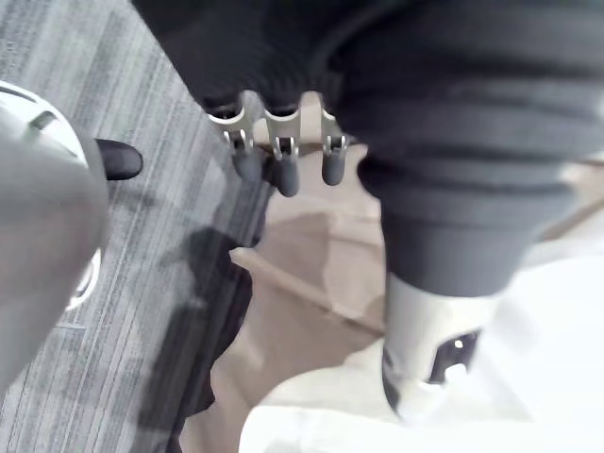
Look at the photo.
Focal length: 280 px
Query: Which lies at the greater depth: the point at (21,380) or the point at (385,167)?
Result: The point at (21,380)
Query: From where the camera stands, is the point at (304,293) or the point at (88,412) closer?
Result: The point at (304,293)
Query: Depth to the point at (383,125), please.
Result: Approx. 2.3 inches
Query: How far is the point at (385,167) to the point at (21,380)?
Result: Approx. 29.7 inches
